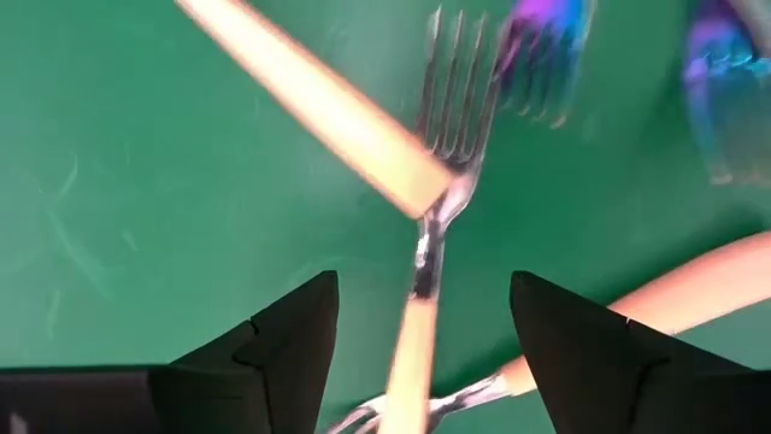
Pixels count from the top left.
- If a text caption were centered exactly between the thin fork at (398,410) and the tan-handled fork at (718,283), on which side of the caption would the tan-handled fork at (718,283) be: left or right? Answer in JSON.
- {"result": "right"}
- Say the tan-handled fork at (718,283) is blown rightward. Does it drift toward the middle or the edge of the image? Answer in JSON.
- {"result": "the edge"}
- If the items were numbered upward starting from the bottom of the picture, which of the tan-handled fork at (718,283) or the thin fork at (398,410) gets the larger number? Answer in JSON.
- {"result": "the tan-handled fork"}
